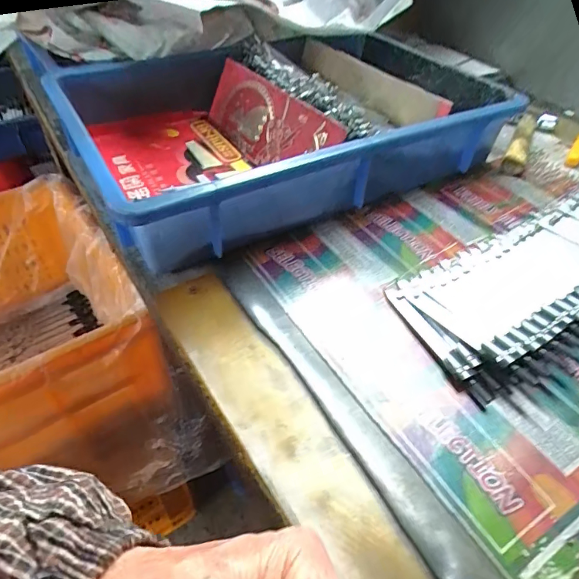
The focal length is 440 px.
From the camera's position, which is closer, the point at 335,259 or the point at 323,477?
the point at 323,477

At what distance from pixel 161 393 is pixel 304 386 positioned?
0.330 metres

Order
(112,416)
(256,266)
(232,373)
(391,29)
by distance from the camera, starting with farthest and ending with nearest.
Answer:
(391,29), (112,416), (256,266), (232,373)

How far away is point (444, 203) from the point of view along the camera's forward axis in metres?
0.446

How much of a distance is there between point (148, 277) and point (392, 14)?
1.385 ft

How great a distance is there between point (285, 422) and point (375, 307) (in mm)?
121

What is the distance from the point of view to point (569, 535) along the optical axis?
0.232 meters

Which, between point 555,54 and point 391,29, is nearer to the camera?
point 555,54

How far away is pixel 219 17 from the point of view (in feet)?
1.488

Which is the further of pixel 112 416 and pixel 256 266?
pixel 112 416

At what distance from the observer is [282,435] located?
266 millimetres

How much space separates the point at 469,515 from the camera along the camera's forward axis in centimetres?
23.4

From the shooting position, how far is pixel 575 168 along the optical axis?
0.503 meters

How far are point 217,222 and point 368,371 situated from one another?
15.9 centimetres

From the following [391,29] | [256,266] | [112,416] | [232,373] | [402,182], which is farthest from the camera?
[391,29]

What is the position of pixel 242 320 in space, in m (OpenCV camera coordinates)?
(-0.035, 0.023, 0.330)

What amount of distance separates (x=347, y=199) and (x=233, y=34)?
10.29 inches

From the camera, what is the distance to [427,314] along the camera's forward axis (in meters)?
0.333

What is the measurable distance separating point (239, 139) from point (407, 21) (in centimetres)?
39.4

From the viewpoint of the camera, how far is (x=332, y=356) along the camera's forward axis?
30.7 cm

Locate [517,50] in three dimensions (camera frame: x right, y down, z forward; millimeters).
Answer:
(318, -332, 610)

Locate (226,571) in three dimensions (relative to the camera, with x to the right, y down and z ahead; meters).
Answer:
(-0.023, 0.102, 0.158)

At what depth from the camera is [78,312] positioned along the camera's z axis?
770 millimetres
